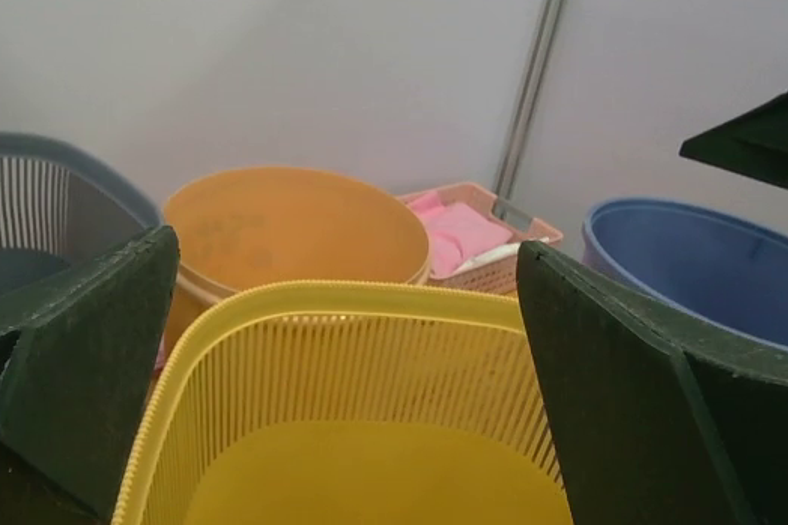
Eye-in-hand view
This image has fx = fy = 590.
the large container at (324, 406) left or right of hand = left
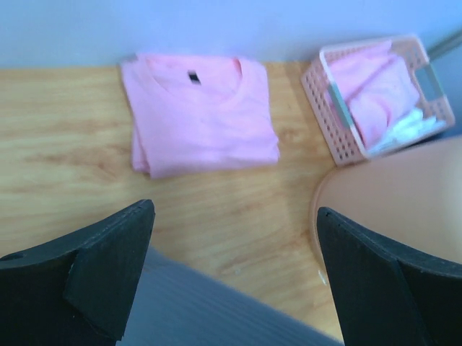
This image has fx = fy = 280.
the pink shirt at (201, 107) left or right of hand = left
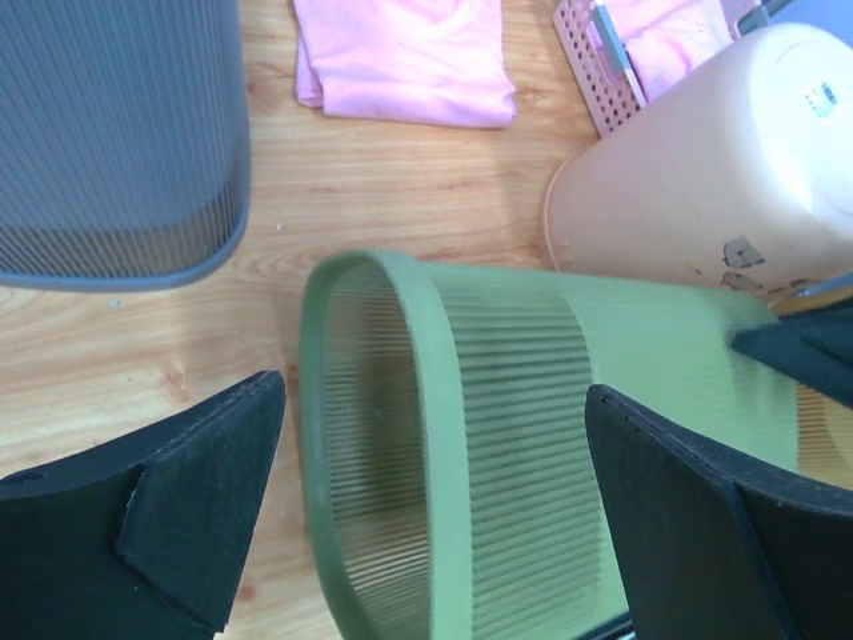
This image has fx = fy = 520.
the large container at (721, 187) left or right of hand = right
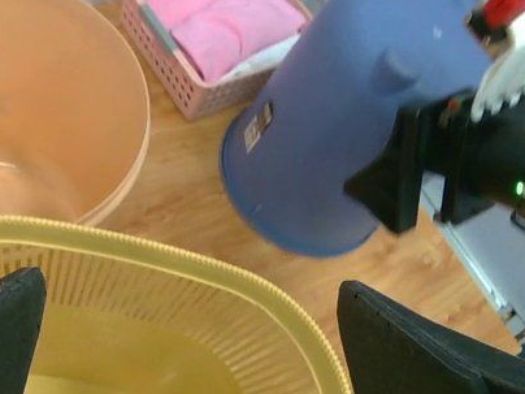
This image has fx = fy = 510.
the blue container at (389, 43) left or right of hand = right
